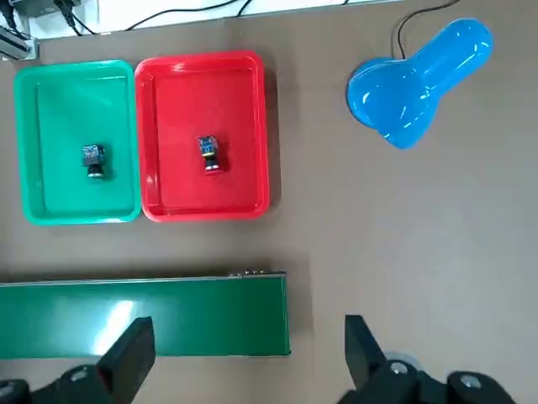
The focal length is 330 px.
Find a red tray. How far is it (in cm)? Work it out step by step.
Location: (240, 194)
Edge pixels: (201, 54), (210, 220)
Apparent span = sqrt((210 - 201)**2 + (220 - 54)**2) = 166 px
True span ~ 32.9 cm
Distance = focal length * true span / apparent span = 330 * 32.9 / 166 = 65.4 cm
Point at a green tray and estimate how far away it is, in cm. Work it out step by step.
Location: (50, 189)
Edge pixels: (72, 63), (82, 224)
Apparent span = sqrt((82 - 72)**2 + (224 - 63)**2) = 161 px
True span ~ 33.1 cm
Distance = focal length * true span / apparent span = 330 * 33.1 / 161 = 67.8 cm
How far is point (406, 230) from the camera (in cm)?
65.6
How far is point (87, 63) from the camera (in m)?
0.66
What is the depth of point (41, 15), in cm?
69.9
